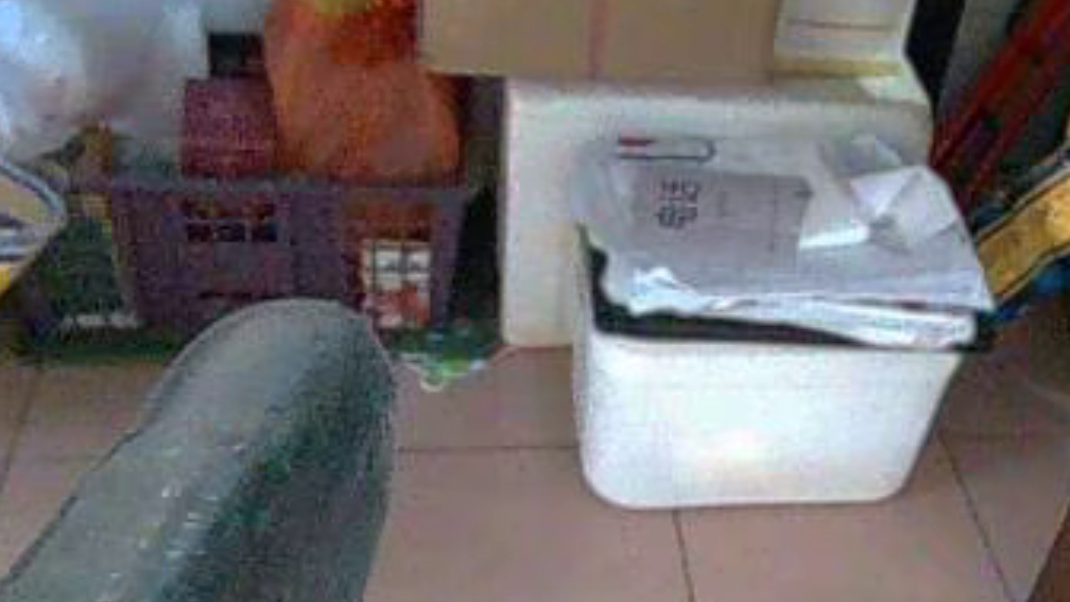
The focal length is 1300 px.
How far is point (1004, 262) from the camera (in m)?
1.155
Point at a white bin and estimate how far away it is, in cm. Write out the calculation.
Position in the image: (692, 422)
Edge pixels: (573, 377), (916, 460)
Apparent size = √((916 − 573)² + (460 − 377)²) = 353 px
Physical size ≈ 30.4 cm
Depth = focal length × physical size / apparent size = 1300 × 30.4 / 353 = 112.0 cm
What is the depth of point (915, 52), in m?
1.296
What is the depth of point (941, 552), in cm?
110.3
